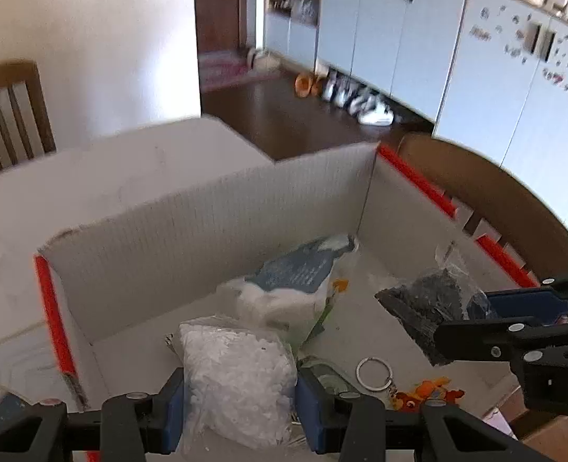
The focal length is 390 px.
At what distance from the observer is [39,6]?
0.804 metres

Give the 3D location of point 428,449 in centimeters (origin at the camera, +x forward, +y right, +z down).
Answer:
(7.3, 3.4, 4.7)

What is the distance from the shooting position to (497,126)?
159.9cm

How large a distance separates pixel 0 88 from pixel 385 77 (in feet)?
6.221

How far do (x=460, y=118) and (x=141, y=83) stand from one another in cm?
146.2

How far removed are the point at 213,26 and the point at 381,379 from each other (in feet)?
9.999

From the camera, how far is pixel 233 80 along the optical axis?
2.538m

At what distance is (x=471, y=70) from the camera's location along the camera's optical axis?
5.232 ft

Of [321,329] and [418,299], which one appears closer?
[418,299]

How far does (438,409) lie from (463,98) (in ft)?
6.409

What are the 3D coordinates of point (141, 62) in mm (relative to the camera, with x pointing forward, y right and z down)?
(1122, -437, -554)

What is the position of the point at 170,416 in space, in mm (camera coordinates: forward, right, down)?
(98, -31, 51)

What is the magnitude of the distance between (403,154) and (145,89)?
95.4cm

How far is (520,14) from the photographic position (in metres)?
1.257

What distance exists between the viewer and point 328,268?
261mm

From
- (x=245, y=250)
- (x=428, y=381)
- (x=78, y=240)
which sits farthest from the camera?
(x=245, y=250)

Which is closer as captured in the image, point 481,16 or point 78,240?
point 78,240

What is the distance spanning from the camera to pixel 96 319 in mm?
272

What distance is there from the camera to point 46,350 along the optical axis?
0.900 feet

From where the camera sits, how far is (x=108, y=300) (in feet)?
0.883

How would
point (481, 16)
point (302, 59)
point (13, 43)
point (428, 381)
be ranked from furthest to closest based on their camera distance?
point (302, 59) > point (481, 16) > point (13, 43) > point (428, 381)

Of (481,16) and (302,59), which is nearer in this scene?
(481,16)

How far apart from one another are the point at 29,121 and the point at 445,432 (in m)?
1.212
